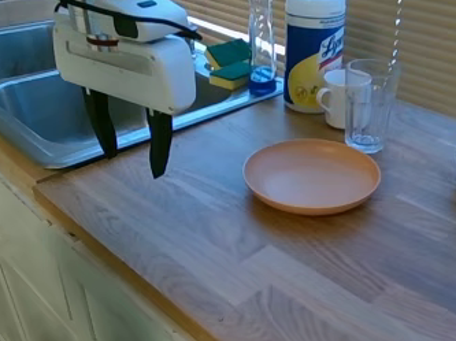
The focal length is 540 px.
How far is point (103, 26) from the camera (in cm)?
54.4
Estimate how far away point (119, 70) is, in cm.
59.1
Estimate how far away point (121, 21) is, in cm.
53.3
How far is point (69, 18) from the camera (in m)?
0.618
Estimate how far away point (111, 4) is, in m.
0.531
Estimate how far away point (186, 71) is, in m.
0.564
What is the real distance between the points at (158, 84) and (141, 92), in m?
0.031
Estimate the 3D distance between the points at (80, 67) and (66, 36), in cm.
3.7
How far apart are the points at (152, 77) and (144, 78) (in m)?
0.013
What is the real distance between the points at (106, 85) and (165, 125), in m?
0.081
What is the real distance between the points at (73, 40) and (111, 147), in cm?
14.0
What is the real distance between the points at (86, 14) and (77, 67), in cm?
10.4
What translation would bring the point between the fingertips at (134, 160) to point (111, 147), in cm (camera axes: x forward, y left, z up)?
1.4, 3.3, 1.8
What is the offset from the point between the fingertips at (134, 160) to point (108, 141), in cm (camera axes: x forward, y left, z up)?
0.7, 3.5, 2.5
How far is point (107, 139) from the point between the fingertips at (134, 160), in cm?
4.5
